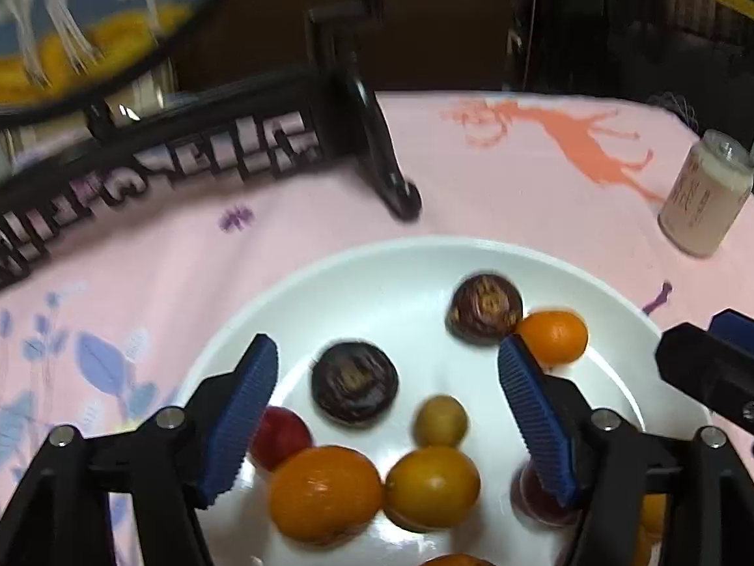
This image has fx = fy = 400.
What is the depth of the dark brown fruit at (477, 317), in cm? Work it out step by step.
Physical size: about 4.1 cm
Opposite edges: (460, 340), (507, 279)
Apparent size = sqrt((507 - 460)^2 + (340 - 279)^2) = 77 px
Distance = focal length * physical size / apparent size = 400 * 4.1 / 77 = 21.3 cm
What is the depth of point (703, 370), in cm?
8.0
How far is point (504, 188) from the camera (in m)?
0.314
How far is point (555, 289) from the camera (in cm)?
21.0
